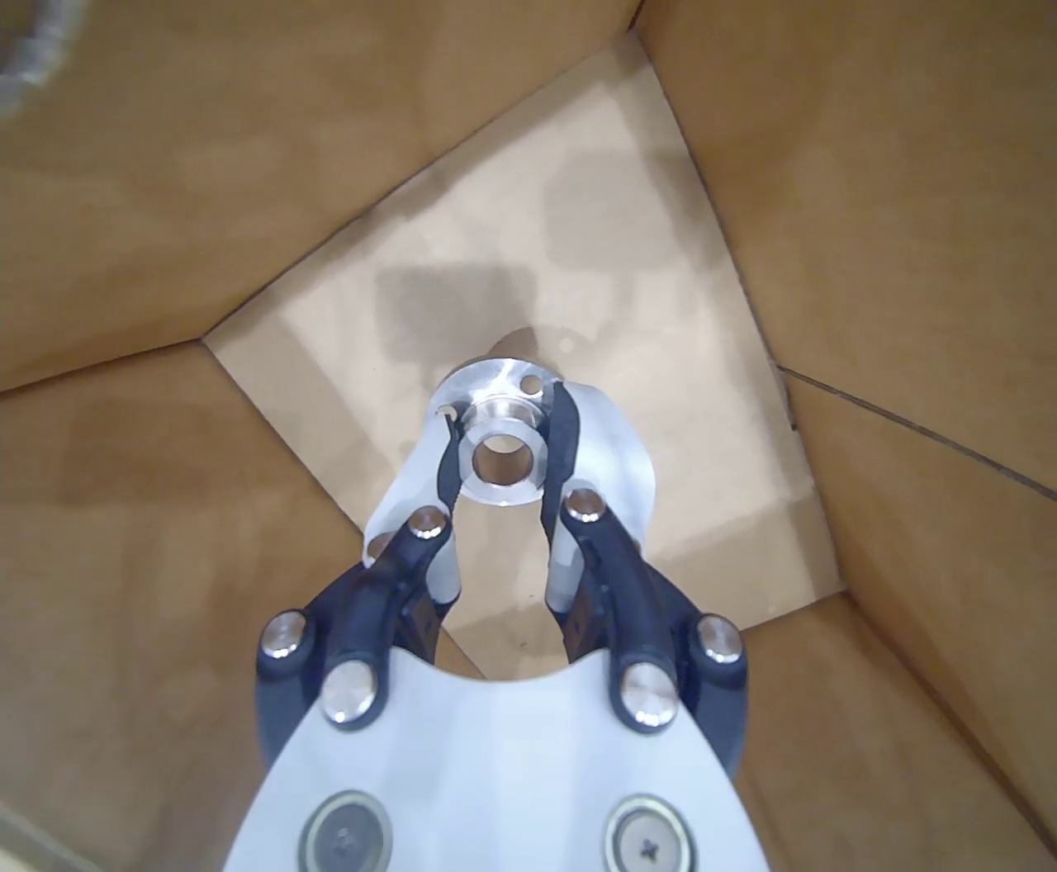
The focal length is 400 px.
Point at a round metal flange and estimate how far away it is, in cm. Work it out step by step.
Position in the image: (500, 400)
Edge pixels: (478, 501), (497, 359)
Apparent size = √((497 - 478)² + (501 - 359)²) = 143 px
Actual size ≈ 4.8 cm
Distance = focal length × actual size / apparent size = 400 × 4.8 / 143 = 13.4 cm
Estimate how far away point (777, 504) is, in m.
0.19
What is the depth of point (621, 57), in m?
0.13
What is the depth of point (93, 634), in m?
0.10
